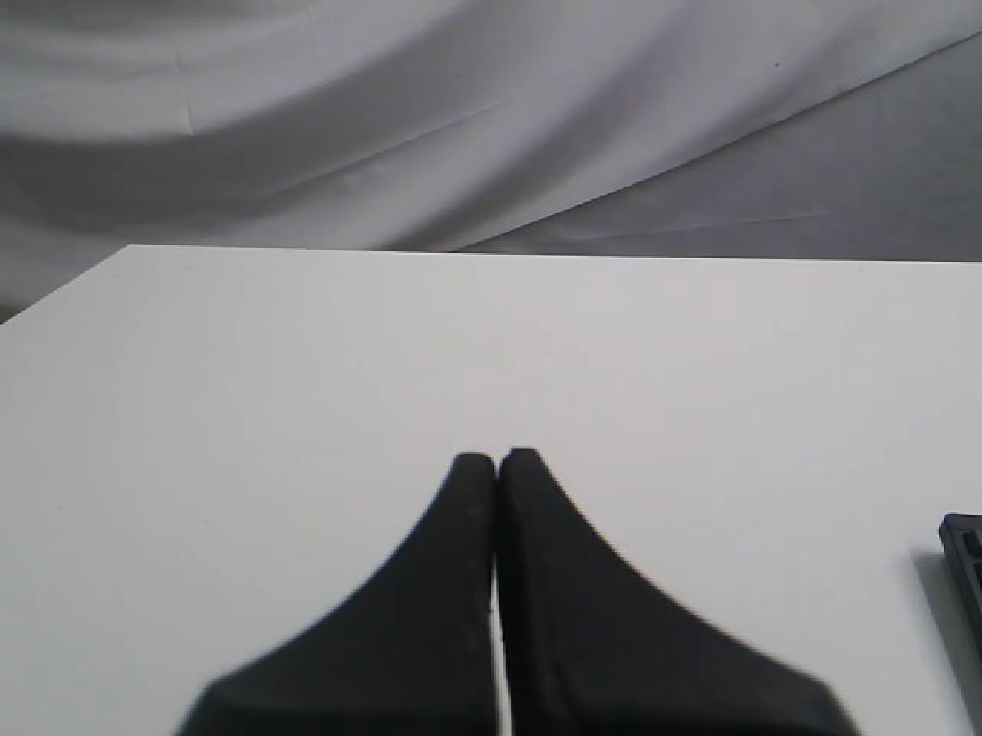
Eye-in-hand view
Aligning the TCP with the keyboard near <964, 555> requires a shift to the right.
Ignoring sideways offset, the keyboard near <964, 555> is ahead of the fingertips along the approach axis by 6.3in.
